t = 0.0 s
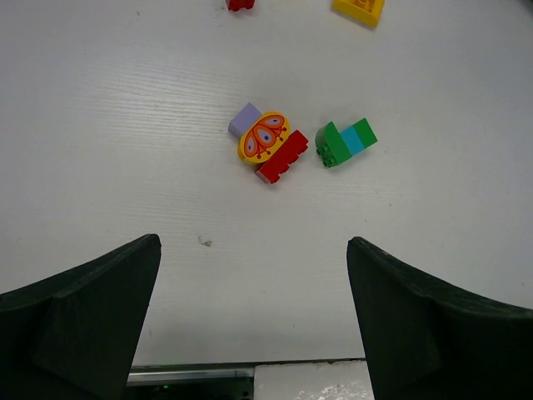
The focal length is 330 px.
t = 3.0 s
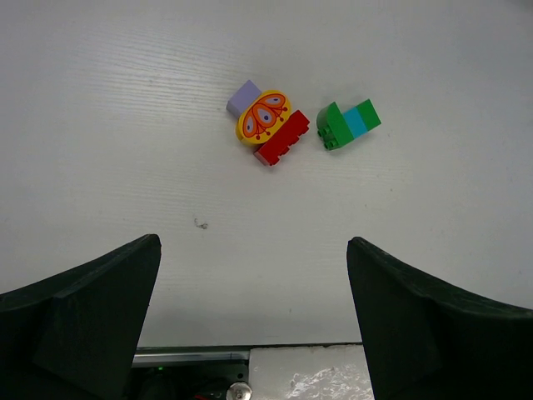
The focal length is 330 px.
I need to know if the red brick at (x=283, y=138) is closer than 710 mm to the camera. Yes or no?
yes
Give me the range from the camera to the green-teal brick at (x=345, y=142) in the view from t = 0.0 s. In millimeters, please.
369
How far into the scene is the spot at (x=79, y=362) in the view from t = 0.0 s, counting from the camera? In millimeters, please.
85
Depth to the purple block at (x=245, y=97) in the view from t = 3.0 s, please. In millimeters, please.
332
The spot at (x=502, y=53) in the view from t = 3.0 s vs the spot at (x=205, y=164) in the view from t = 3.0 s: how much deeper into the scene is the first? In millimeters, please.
67
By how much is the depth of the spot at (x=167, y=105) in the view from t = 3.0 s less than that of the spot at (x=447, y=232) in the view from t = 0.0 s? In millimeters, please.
80
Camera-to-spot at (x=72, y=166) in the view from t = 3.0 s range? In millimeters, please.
331
